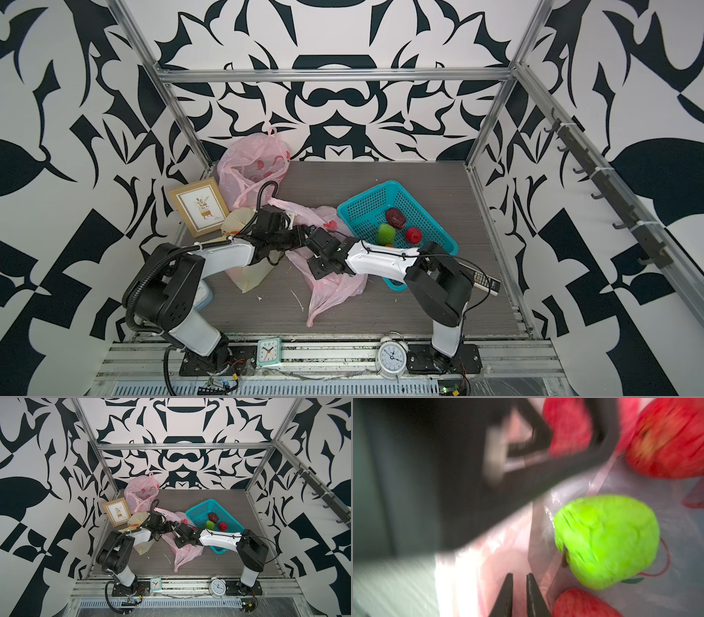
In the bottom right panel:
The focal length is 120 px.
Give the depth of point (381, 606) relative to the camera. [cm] 16.7
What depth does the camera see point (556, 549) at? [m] 0.140
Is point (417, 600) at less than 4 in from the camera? No.
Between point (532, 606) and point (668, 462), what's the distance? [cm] 12.9
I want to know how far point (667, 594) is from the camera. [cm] 11.3
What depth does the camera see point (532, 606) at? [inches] 2.5
